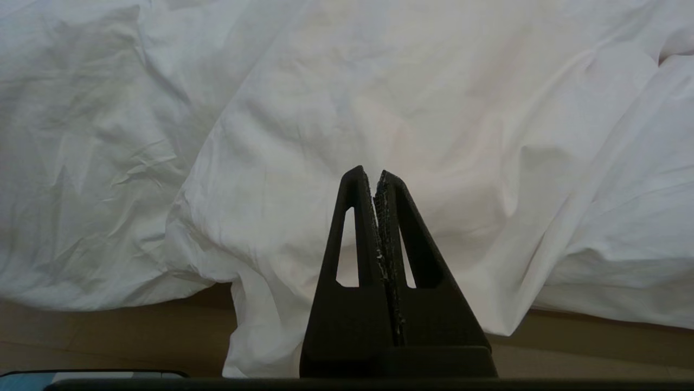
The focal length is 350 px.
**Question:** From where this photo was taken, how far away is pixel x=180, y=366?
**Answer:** 70.9 cm, roughly.

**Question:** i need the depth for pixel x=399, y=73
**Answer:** Roughly 21.8 cm from the viewpoint.

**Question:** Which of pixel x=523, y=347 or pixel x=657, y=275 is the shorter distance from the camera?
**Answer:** I'd say pixel x=657, y=275.

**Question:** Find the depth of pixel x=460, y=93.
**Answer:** About 22.1 cm from the camera.

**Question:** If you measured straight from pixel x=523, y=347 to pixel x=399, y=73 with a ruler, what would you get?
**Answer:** Around 70.2 cm, point to point.

